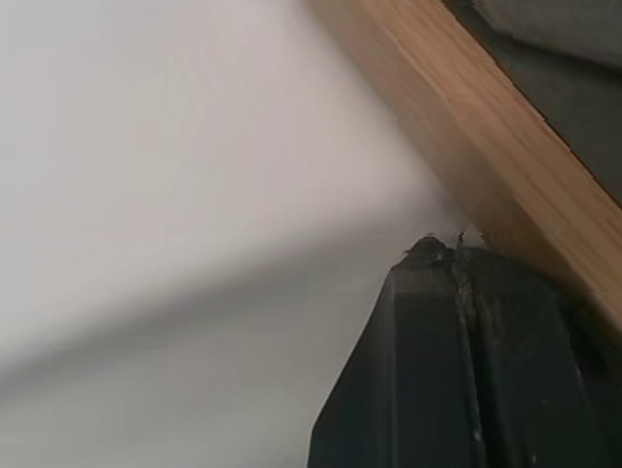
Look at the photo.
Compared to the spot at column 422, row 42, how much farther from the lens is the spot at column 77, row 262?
0.8 inches

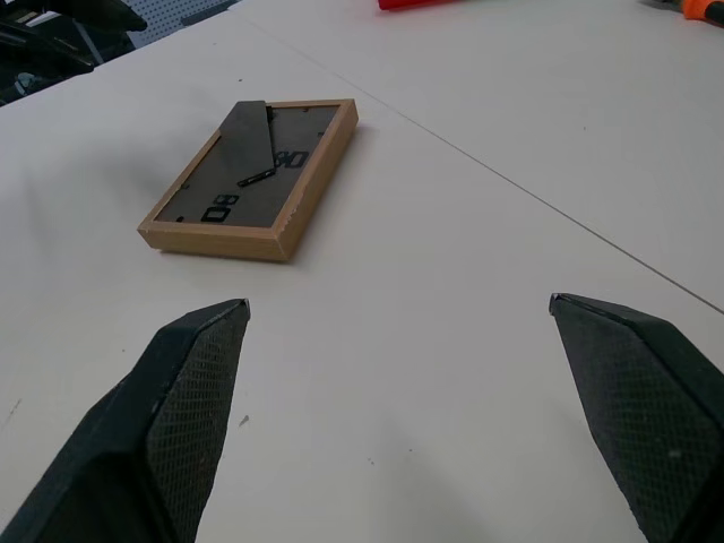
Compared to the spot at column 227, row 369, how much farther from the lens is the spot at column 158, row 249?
8.5 inches

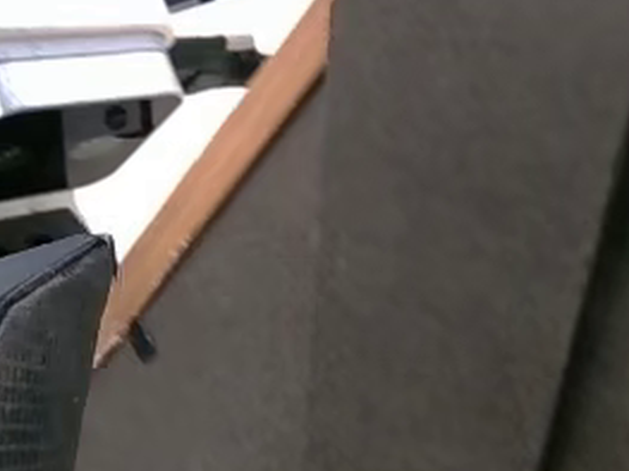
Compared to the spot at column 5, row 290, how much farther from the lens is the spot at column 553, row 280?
1.8 inches

